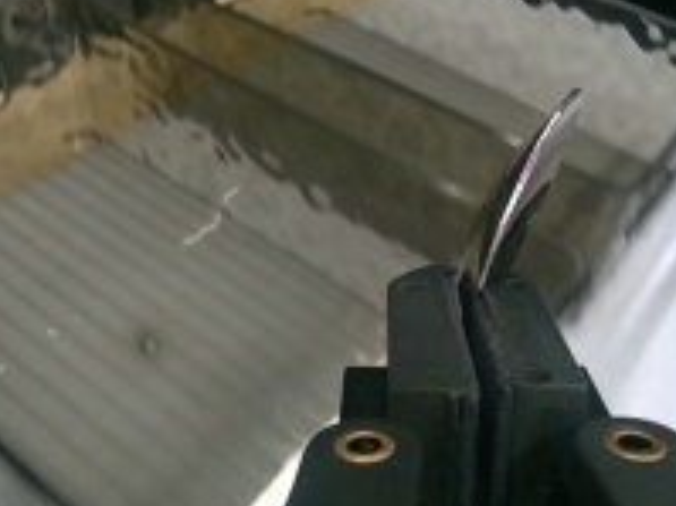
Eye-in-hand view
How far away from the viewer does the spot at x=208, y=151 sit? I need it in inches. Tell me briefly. From the viewpoint of this photo, the spot at x=208, y=151 is 12.9 in away.
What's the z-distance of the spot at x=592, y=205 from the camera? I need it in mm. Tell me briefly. The distance between the lens and the spot at x=592, y=205 is 265 mm.
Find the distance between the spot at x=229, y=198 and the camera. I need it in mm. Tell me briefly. The distance between the lens and the spot at x=229, y=198 is 339 mm.
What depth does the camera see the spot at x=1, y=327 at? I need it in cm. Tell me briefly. The distance from the camera to the spot at x=1, y=327 is 28.8 cm.
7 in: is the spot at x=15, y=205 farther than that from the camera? yes
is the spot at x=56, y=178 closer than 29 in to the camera yes
